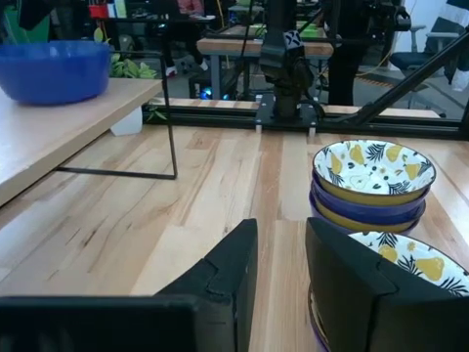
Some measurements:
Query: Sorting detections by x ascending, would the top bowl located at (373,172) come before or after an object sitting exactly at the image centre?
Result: after
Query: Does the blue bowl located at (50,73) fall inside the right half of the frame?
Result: no
